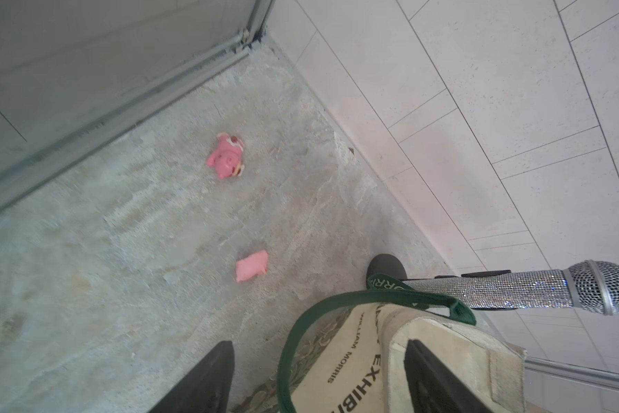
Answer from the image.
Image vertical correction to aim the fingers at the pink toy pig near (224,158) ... up
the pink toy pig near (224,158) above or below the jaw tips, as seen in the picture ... above
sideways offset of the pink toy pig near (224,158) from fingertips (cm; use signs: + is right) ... -12.7
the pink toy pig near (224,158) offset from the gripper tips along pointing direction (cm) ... 23.5
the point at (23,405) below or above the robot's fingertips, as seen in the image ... below
